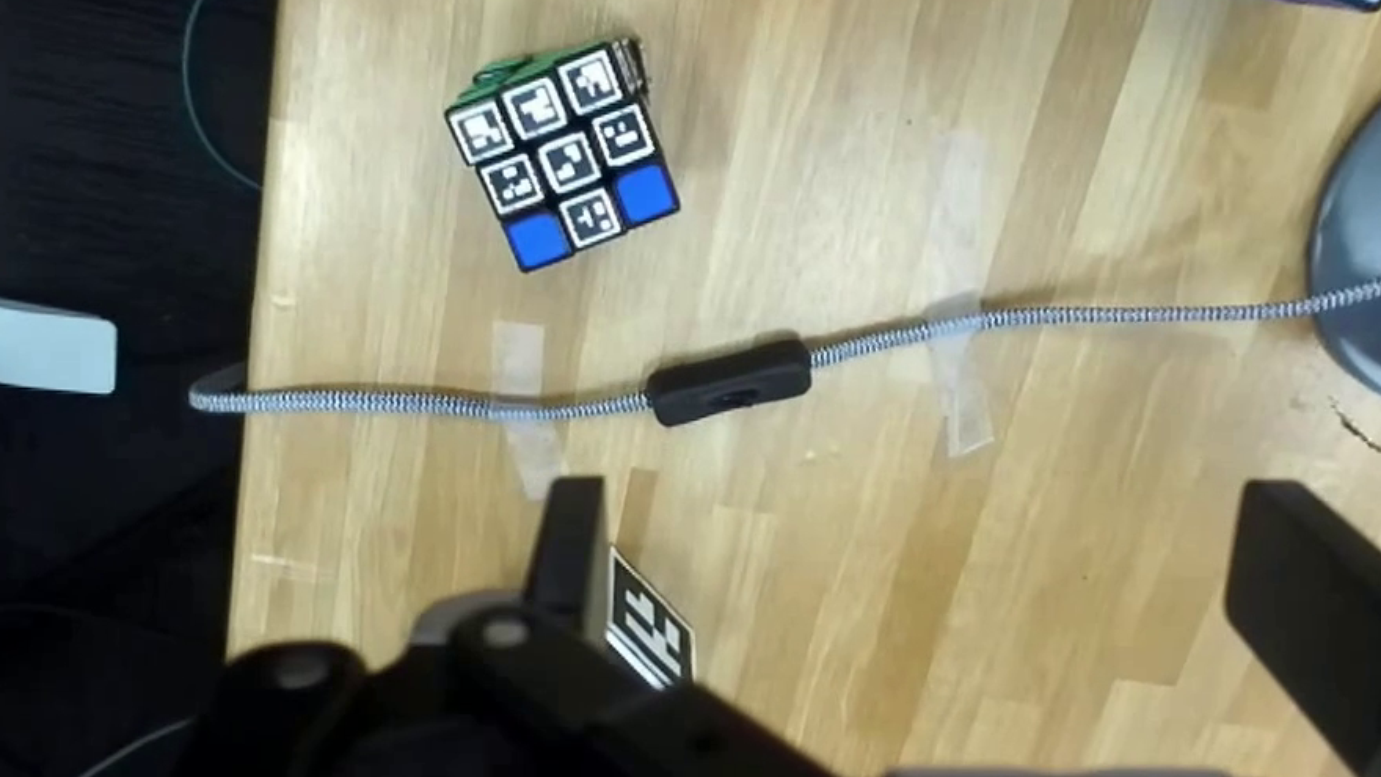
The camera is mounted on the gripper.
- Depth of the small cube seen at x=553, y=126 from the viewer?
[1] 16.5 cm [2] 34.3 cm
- [2] 34.3 cm
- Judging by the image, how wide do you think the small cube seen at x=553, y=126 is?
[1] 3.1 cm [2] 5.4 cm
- [2] 5.4 cm
